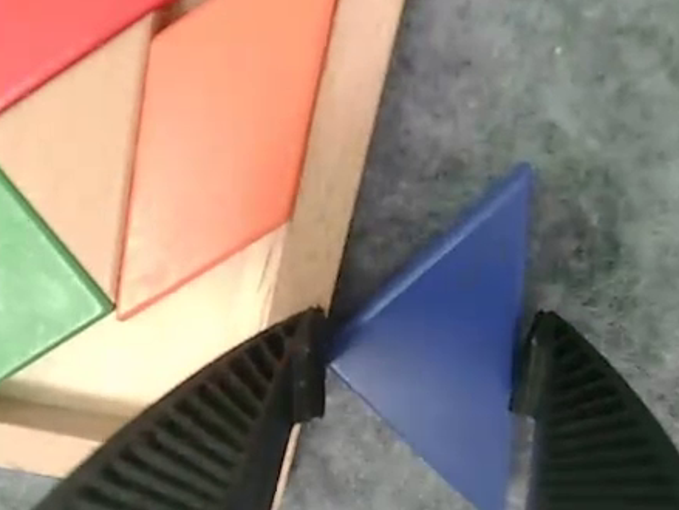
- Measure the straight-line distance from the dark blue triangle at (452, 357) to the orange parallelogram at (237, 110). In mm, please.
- Just about 53 millimeters.
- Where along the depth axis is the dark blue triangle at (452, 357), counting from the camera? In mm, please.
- Approximately 116 millimeters.
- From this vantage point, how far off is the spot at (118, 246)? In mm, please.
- I'd say 118 millimeters.
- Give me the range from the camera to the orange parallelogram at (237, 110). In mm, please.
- That's 109 millimeters.
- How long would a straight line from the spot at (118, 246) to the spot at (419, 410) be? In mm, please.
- About 58 millimeters.
